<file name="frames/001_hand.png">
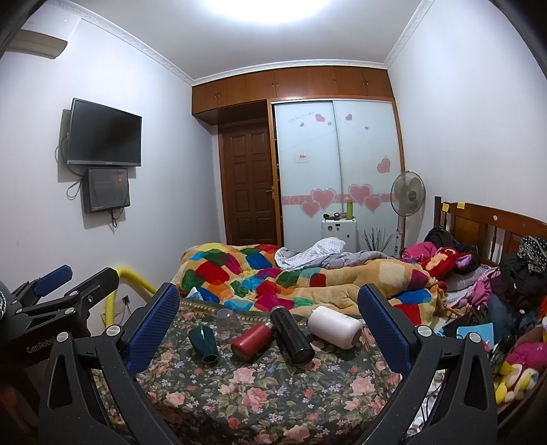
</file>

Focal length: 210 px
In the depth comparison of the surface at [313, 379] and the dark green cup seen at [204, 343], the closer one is the surface at [313, 379].
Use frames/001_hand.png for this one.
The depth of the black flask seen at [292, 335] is 46 cm.
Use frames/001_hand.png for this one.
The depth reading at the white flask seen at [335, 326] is 45 cm.
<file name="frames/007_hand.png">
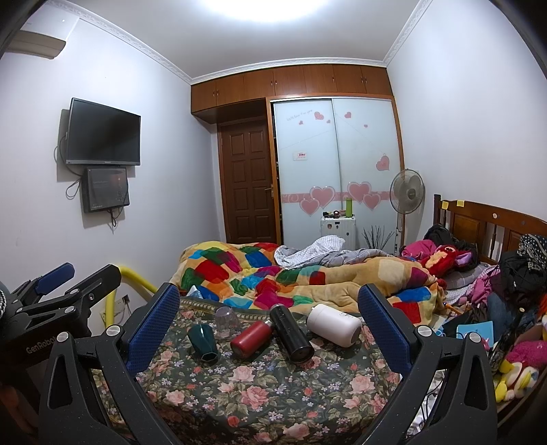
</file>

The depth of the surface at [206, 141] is 283 cm.
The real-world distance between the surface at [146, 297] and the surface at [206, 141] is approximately 225 cm.
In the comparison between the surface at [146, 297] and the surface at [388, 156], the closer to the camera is the surface at [146, 297].
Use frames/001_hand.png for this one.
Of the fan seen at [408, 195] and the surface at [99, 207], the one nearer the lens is the surface at [99, 207].
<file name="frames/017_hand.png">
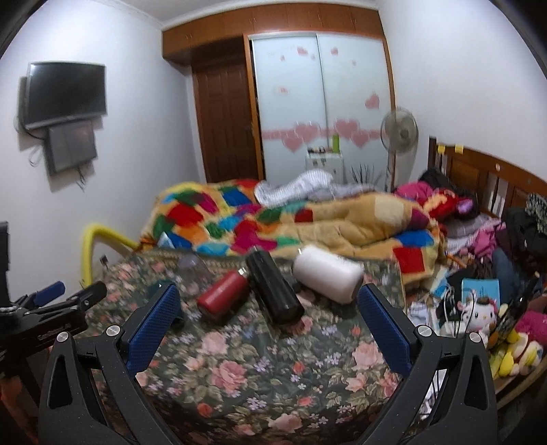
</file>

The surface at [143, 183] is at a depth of 172 cm.
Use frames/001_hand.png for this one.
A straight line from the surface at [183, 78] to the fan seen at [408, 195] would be 285 cm long.
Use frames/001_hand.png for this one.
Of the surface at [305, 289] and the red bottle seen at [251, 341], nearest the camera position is the red bottle seen at [251, 341].
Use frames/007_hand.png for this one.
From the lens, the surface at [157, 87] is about 161 cm away.
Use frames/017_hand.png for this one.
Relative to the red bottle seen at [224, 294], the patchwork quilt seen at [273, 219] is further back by 54 cm.
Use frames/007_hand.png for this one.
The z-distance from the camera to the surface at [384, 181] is 211 cm.
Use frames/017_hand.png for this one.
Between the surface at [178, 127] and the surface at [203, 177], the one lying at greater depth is the surface at [203, 177].
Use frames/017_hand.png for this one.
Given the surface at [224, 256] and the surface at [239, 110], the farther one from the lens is the surface at [239, 110].
